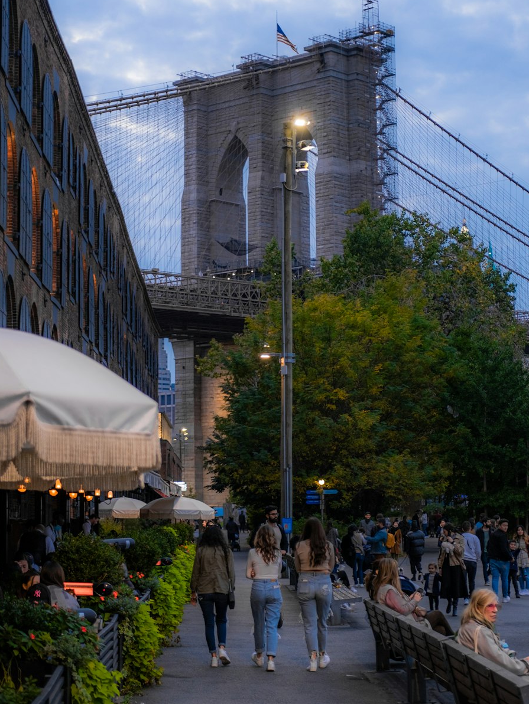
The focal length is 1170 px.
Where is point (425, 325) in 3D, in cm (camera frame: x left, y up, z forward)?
(-626, 103, 4535)

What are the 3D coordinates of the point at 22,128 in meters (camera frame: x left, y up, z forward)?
(4.47, 4.13, 21.62)

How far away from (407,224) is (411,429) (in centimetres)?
2123

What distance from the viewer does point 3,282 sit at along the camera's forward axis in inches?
774

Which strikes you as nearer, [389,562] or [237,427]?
[389,562]

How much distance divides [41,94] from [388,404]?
2217 cm

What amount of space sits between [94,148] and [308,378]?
1162cm

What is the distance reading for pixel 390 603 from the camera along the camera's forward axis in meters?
12.2

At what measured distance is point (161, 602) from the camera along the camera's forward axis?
1452 centimetres

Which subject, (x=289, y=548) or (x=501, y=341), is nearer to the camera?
(x=289, y=548)

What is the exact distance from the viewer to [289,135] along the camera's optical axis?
3049 cm

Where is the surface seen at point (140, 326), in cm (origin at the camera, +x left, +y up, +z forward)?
(579, 119, 5485)

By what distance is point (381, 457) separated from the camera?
132ft

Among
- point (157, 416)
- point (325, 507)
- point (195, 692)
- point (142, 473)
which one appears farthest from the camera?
point (325, 507)

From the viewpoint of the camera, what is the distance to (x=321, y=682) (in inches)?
458

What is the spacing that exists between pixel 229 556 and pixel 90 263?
20.9 metres

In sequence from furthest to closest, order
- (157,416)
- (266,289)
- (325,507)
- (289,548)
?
(266,289)
(325,507)
(289,548)
(157,416)

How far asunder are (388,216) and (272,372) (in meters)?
22.5

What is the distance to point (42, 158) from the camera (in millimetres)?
24054

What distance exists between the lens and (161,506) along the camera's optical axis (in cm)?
3109

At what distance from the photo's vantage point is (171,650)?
14.4 meters

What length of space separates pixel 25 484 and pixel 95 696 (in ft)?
5.68

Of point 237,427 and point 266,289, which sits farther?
point 266,289
